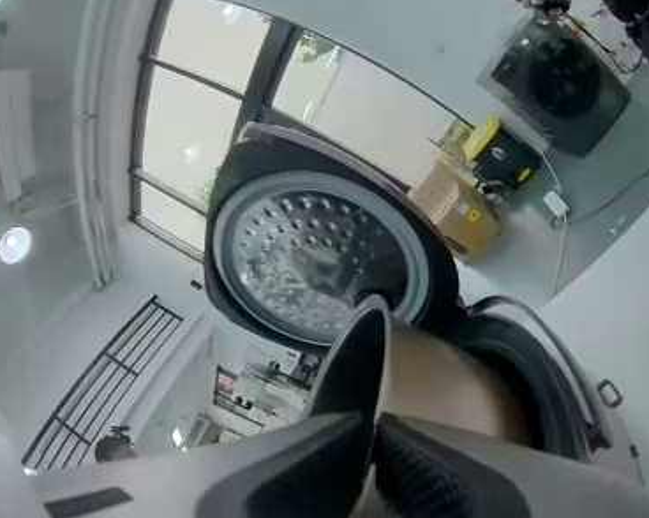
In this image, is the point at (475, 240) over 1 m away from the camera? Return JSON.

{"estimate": true}

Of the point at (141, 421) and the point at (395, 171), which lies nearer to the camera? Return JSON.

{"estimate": "point at (395, 171)"}

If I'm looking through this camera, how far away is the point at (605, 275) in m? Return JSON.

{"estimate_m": 0.24}

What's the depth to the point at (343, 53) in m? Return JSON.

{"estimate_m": 2.26}

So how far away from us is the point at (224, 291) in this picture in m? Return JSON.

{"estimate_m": 0.33}

